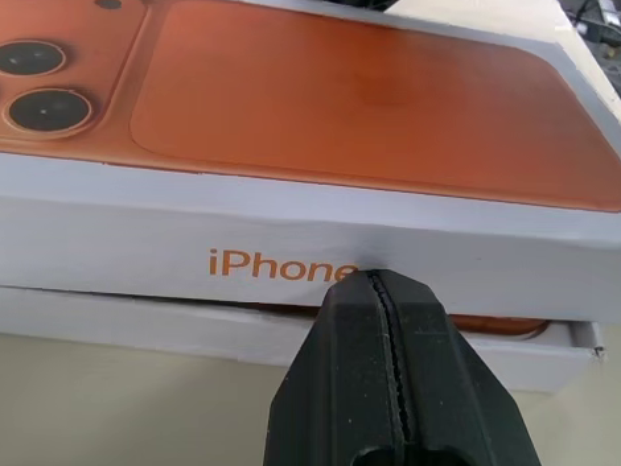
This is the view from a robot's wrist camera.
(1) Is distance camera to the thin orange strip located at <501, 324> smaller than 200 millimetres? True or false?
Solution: true
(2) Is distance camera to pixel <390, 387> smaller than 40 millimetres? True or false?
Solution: false
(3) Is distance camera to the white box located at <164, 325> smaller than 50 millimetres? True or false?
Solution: false
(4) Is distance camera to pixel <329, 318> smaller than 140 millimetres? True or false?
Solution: true
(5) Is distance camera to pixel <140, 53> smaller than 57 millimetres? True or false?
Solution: false
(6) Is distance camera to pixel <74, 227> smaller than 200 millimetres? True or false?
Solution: true
